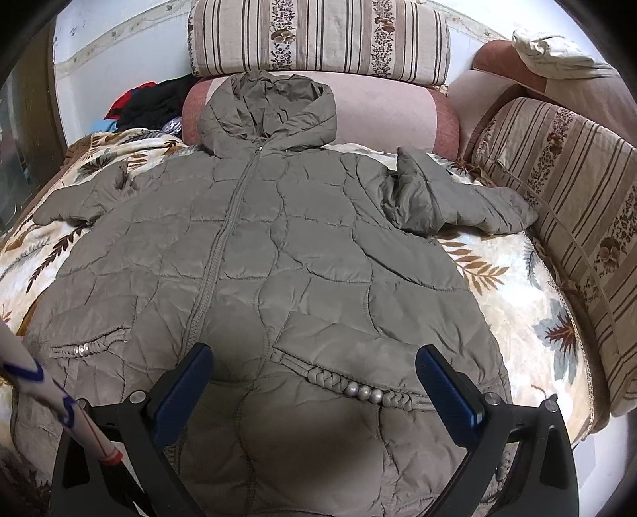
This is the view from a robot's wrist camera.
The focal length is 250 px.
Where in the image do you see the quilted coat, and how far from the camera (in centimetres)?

(278, 254), 25.0 cm

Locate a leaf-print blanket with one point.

(518, 286)

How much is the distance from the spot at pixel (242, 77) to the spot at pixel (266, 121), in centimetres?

13.8

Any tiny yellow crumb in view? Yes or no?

No.

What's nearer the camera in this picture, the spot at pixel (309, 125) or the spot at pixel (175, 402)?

spot at pixel (175, 402)

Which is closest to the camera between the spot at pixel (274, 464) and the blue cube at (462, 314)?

No blue cube in this image.

